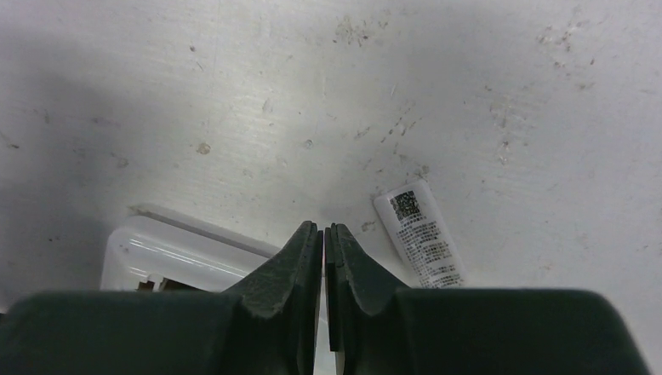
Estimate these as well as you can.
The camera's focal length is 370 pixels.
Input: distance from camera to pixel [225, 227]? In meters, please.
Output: approx. 0.168 metres
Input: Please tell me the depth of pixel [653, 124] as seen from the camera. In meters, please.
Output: approx. 0.142 metres
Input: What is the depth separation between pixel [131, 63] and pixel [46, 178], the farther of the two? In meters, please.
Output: approx. 0.022 metres
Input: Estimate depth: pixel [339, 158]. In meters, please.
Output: approx. 0.152 metres
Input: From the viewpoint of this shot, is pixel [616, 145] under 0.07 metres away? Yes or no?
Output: no
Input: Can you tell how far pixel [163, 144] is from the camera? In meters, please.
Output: approx. 0.152 metres
